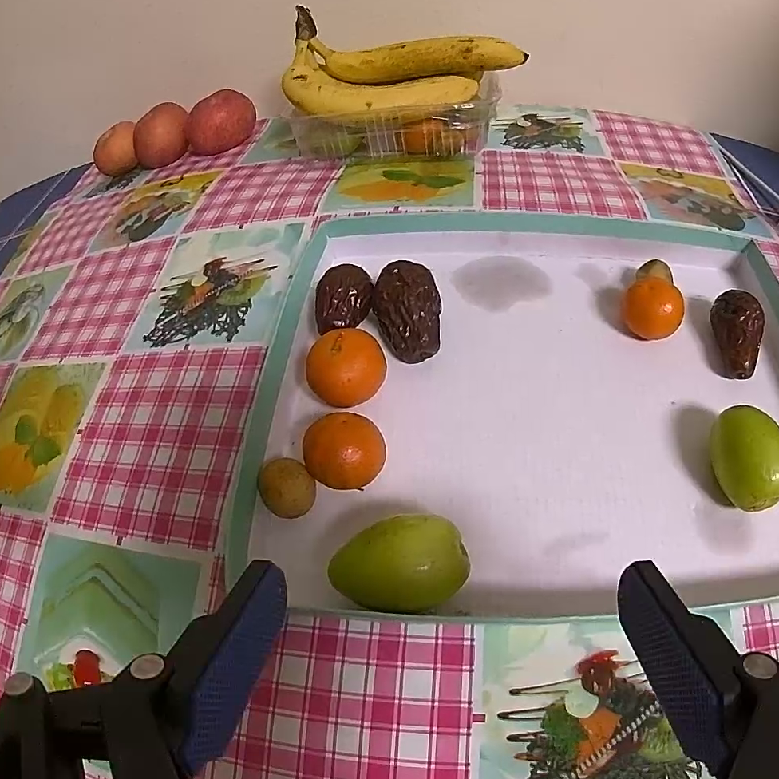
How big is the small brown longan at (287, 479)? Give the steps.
Real span: about 2.7 cm
Edges: (287, 457), (287, 519)
Apparent span = 519 - 457 = 62 px
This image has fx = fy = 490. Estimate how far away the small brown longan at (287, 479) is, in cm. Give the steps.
Distance = focal length * real span / apparent span = 490 * 2.7 / 62 = 21.3 cm
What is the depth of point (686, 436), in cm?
22.8
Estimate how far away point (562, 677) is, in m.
0.18
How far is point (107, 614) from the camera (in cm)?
18.9
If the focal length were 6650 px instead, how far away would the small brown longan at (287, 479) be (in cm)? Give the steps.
Distance = focal length * real span / apparent span = 6650 * 2.7 / 62 = 289.6 cm
